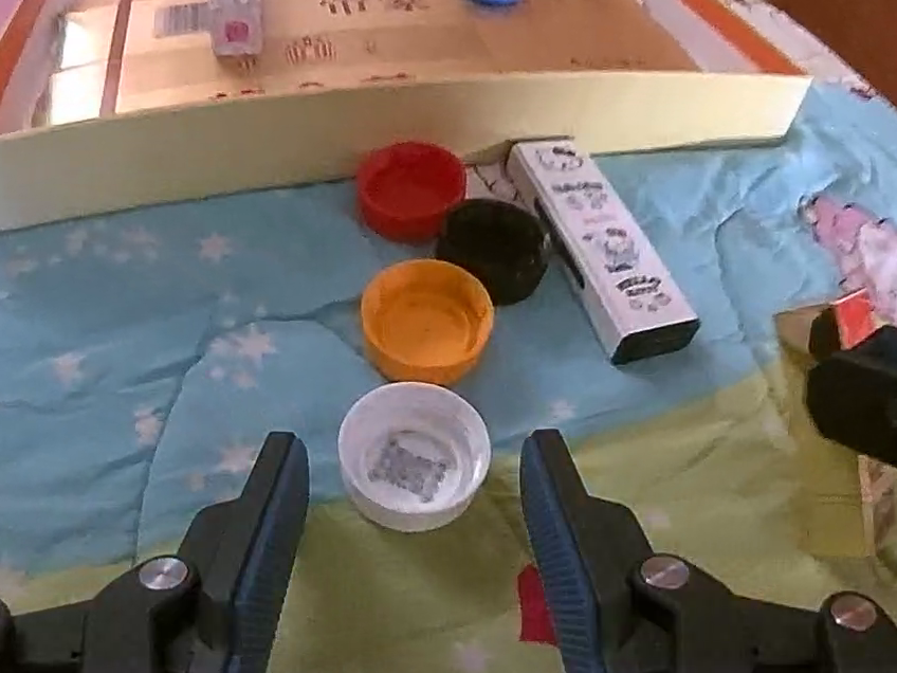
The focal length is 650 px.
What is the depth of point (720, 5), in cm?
25.4
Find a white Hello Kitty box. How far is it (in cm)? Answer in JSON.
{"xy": [601, 250], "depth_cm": 16.8}
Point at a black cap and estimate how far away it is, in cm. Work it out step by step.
Position in the image: (496, 250)
Opposite edges: (451, 209), (541, 281)
Size in pixels = √((541 − 451)² + (281 − 209)²) = 115 px
Actual size ≈ 3.0 cm
Depth = focal length × actual size / size in pixels = 650 × 3.0 / 115 = 17.0 cm
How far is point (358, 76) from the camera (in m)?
0.230
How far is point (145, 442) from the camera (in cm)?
13.1
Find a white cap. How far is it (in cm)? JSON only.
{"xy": [415, 455], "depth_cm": 13.4}
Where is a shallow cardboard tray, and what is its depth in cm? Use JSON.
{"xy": [382, 135], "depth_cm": 18.4}
